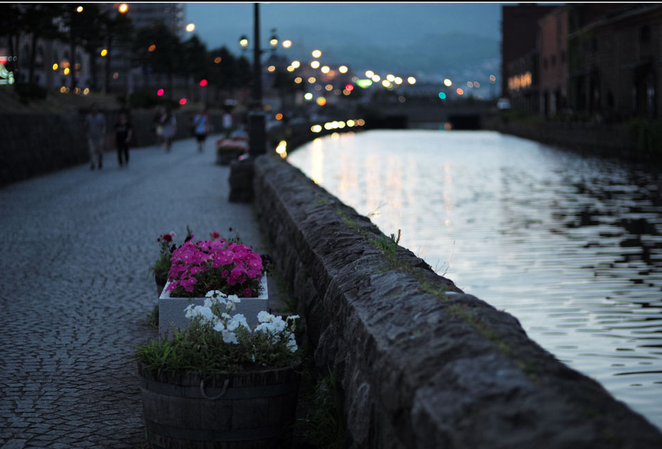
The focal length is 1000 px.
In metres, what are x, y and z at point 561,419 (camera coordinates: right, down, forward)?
(0.72, 0.61, 3.10)

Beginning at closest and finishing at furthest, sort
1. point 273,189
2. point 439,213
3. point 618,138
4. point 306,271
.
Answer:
point 306,271
point 273,189
point 439,213
point 618,138

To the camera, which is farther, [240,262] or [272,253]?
[272,253]

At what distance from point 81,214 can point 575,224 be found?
31.3 ft

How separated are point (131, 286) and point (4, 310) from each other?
1.60m

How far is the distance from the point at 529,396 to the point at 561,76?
76.5 meters

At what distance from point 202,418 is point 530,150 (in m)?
53.9

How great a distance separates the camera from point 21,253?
13.3 m

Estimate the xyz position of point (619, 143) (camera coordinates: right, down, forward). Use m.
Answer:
(13.24, -3.70, 45.71)

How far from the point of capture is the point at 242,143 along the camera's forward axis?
32992 millimetres

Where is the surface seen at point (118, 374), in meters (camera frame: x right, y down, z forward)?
(-1.52, 1.07, 7.12)

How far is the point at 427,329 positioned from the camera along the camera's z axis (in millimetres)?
4266

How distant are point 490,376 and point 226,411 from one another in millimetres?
1825

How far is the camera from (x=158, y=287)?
9079 mm

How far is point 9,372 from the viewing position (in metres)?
7.16

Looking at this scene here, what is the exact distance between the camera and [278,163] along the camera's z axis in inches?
750

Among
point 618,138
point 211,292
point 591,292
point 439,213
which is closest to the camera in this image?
point 211,292

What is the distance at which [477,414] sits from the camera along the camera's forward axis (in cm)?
327

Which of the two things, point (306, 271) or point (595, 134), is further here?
point (595, 134)

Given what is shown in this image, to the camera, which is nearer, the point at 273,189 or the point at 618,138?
the point at 273,189

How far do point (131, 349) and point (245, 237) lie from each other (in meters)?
6.87

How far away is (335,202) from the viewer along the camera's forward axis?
1033cm

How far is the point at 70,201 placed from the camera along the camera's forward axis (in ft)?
66.7
